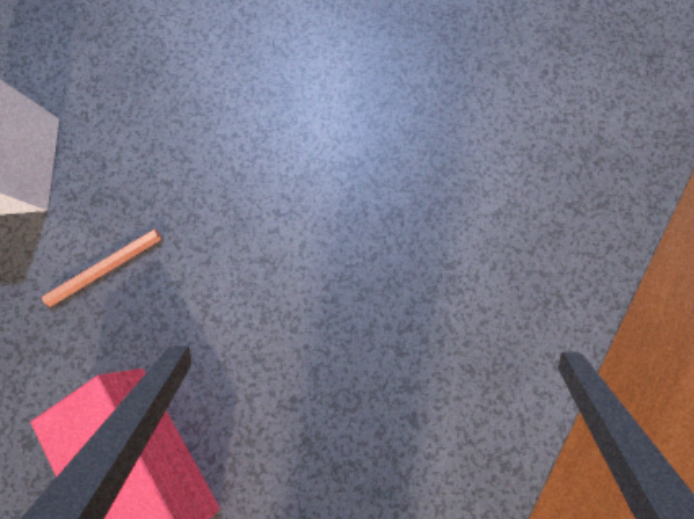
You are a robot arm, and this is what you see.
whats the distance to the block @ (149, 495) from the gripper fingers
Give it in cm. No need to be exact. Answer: 16 centimetres
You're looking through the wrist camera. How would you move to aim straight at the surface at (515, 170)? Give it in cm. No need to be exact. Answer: right by 9 centimetres and up by 0 centimetres
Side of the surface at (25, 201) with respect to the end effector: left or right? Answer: left
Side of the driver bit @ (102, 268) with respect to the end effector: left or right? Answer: left
